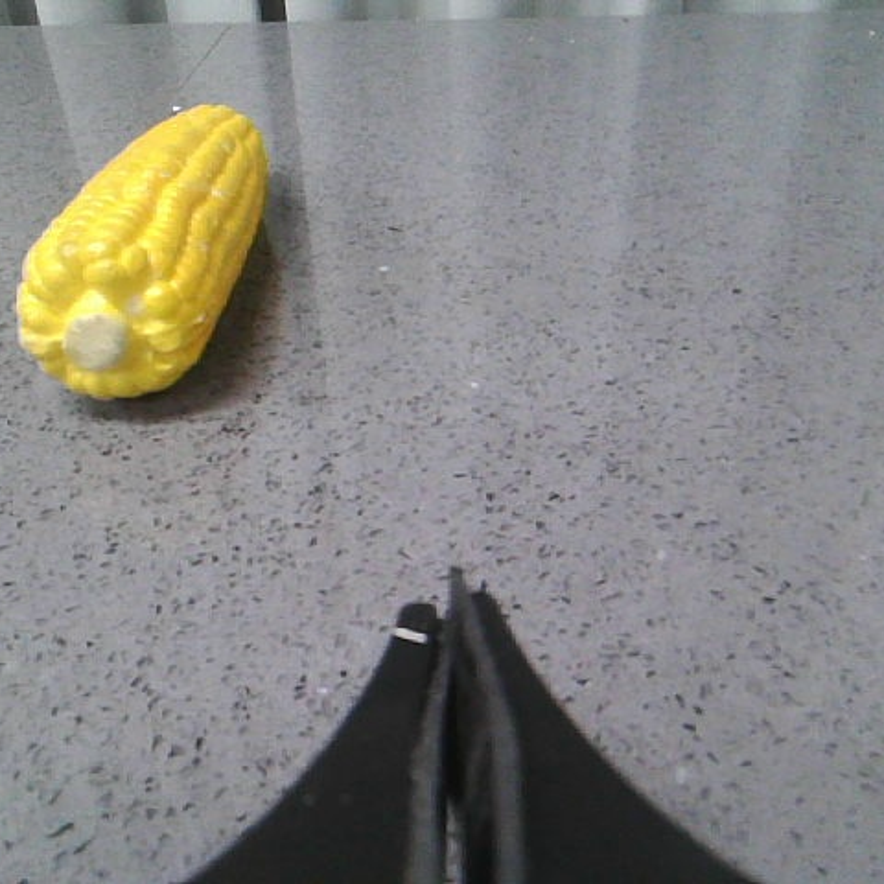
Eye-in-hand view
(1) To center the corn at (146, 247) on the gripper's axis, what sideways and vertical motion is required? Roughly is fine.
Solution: You'd move 7 centimetres left and 3 centimetres up.
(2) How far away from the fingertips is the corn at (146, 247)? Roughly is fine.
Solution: Around 15 centimetres to the corn at (146, 247).
